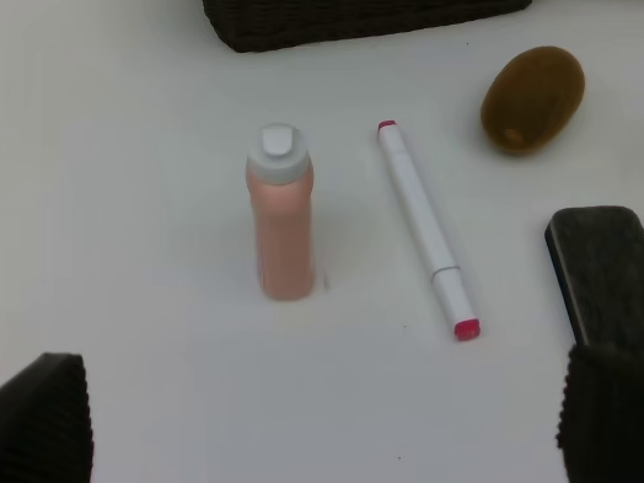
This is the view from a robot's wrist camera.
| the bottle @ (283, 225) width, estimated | 3.0 centimetres |
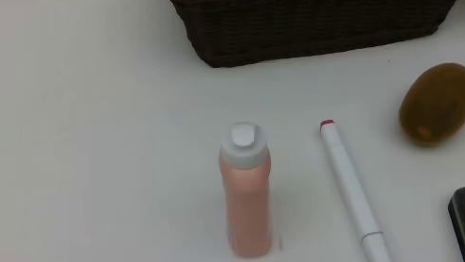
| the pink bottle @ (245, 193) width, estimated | 3.0 centimetres |
